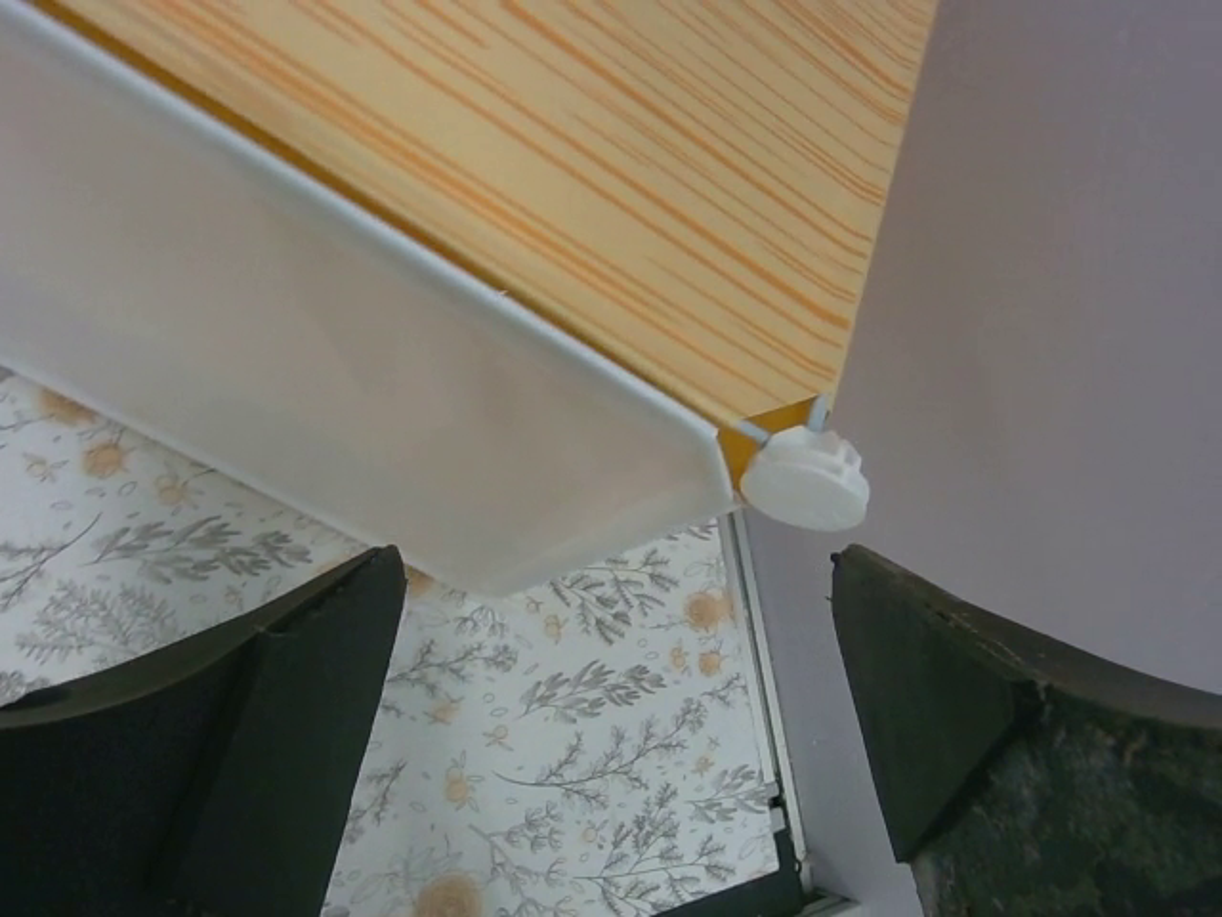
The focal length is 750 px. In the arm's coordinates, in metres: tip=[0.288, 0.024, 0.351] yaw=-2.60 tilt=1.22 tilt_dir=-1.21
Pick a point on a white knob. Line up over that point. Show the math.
White knob: pixel (804, 478)
Spot straight below the gripper: (563, 580)
Gap right in the image ≈ 0.069 m
Gap up in the image ≈ 0.032 m
Image right, in the arm's axes = (cos(yaw), sin(yaw)) = (cos(-2.60), sin(-2.60)) = (-0.857, -0.516)
Image up, in the arm's axes = (-sin(yaw), cos(yaw)) = (0.516, -0.857)
Move = gap right · image right + gap up · image up = 0.069 · (-0.857, -0.516) + 0.032 · (0.516, -0.857) = (-0.043, -0.063) m
Target = tip + move = (0.288, 0.024) + (-0.043, -0.063) = (0.245, -0.039) m
Length of the move = √((-0.043)² + (-0.063)²) = 0.076 m
Lined up already (within 0.02 m)? 0.076 ≥ 0.02, so no
